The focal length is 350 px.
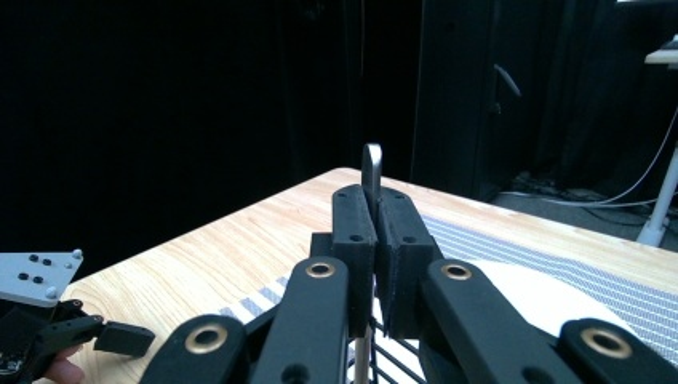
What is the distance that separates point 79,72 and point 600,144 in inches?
81.24

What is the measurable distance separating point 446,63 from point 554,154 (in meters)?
0.885

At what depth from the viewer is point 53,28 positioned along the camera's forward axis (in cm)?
85.3

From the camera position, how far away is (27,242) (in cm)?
91.9

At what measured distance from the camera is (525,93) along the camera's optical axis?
164.7 cm

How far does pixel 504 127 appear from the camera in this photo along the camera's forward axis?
1.575 metres

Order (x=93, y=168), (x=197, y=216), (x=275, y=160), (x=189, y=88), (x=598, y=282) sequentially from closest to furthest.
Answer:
(x=598, y=282) → (x=93, y=168) → (x=189, y=88) → (x=197, y=216) → (x=275, y=160)

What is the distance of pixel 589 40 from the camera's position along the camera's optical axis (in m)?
1.567

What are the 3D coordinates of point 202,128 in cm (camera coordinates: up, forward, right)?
(21.2, 116.6, -45.7)

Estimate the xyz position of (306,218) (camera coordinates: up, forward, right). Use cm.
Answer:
(-3.8, 50.5, -4.7)

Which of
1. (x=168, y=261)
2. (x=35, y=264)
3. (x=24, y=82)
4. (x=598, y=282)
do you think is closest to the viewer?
(x=35, y=264)

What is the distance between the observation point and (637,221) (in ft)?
4.900

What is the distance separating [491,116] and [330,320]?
1540 mm

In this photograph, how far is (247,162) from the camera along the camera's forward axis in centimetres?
132.0

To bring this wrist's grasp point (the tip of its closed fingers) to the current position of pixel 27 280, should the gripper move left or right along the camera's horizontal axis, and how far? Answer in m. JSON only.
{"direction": "left", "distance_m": 0.205}

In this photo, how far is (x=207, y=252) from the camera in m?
0.445

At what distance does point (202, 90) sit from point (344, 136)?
0.609 m

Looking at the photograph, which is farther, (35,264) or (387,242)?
(35,264)

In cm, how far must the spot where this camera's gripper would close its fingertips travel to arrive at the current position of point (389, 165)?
145.3

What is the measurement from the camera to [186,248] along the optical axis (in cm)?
45.8

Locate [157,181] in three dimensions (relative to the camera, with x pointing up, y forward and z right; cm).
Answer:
(3.3, 110.7, -57.8)

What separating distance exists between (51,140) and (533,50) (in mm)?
1859

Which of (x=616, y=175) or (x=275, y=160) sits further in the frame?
(x=616, y=175)

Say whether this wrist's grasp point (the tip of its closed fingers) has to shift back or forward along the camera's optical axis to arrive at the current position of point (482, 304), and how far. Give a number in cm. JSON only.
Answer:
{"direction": "back", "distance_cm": 5.2}

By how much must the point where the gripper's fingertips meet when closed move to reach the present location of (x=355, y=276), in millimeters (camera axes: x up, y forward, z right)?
(-12, -34, -5)

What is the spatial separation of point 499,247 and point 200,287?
0.340 meters
